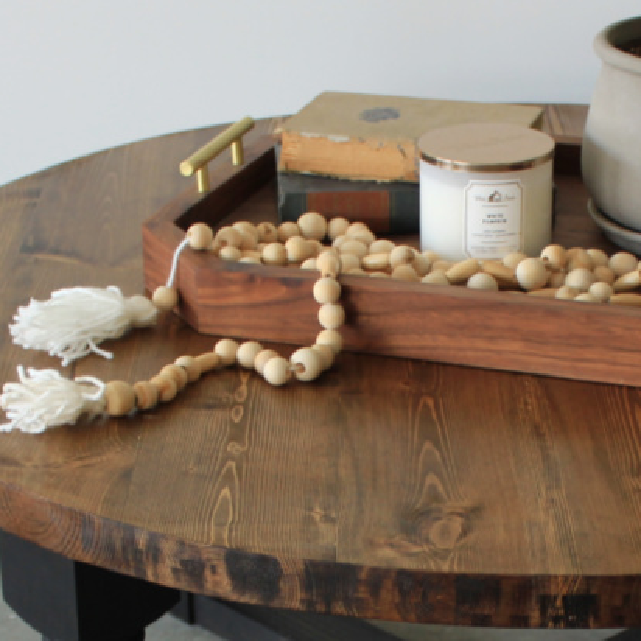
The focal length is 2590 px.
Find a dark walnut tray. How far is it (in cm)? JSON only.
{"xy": [531, 318], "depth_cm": 183.4}
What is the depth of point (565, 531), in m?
1.65
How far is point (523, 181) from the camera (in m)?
1.94
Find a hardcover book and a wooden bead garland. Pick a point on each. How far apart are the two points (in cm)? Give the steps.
Hardcover book: at (378, 133), depth ≈ 203.3 cm
Wooden bead garland: at (399, 263), depth ≈ 190.5 cm
Offset across the image ≈ 11.9 cm
Depth offset = 203.3 - 190.5 = 12.8 cm
Straight-line distance = √(offset across the image² + depth offset²) = √(11.9² + 12.8²) = 17.5 cm
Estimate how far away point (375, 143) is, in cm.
202.1
